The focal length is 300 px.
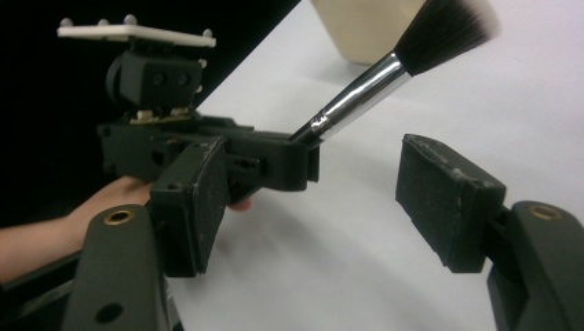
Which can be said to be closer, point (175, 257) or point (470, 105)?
point (175, 257)

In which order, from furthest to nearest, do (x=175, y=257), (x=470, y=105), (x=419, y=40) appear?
(x=470, y=105)
(x=419, y=40)
(x=175, y=257)

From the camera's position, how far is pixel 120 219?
7.6cm

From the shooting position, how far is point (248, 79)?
46.4 centimetres

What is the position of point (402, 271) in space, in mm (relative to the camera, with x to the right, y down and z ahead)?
(64, 61, 172)

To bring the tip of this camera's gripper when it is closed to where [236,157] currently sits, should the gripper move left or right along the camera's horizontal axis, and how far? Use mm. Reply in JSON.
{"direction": "left", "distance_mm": 36}

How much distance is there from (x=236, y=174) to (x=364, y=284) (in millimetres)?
102

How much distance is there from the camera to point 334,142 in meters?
0.271

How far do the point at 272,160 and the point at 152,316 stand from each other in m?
0.097

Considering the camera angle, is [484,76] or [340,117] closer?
[340,117]

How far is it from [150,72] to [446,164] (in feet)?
0.568

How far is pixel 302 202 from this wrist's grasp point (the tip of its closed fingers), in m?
0.138

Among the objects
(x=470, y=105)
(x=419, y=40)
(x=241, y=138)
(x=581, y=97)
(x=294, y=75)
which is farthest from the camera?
(x=294, y=75)

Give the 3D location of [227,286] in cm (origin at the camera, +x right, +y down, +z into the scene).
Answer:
(-5.0, 9.6, 23.7)

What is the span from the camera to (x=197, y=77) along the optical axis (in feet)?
0.685

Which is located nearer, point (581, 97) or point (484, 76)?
point (581, 97)

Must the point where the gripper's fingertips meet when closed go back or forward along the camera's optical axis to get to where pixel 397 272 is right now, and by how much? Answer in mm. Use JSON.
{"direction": "forward", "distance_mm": 61}

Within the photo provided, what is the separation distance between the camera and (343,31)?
28.5 cm

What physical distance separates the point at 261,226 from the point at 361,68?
19.4 cm

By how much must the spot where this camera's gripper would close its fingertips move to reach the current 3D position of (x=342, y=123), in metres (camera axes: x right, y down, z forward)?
(0.014, -0.025, 0.021)

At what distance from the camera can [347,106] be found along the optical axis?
128 mm

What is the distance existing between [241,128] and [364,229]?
0.106m

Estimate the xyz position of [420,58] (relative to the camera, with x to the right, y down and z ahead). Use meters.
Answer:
(0.046, -0.038, 0.105)

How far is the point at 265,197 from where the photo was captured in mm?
277

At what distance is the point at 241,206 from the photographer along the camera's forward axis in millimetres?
199

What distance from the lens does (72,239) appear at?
0.212 m

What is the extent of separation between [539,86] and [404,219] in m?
0.124
